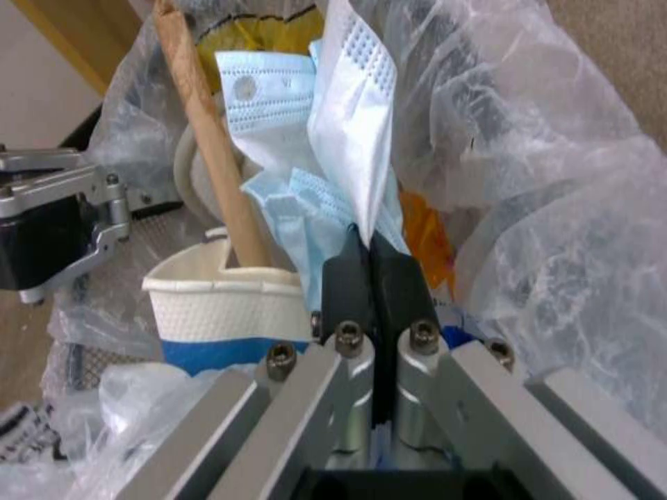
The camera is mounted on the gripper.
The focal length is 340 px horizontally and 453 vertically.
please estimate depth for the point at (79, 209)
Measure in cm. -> Looks like 17.3 cm.
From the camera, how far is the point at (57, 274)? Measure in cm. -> Close to 16.6 cm.
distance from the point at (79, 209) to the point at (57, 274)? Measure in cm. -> My estimate is 2.7 cm.
